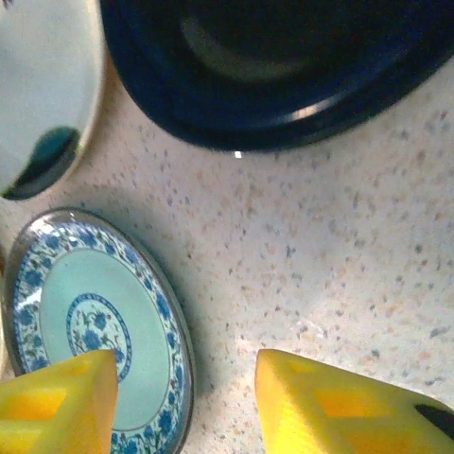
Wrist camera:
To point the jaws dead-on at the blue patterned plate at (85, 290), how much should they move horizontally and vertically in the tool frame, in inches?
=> 2.2in to the left, then 2.1in down
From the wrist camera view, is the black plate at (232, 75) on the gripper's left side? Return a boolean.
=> false
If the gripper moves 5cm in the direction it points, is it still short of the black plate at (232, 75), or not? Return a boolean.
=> true
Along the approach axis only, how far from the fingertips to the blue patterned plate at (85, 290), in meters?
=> 0.109m
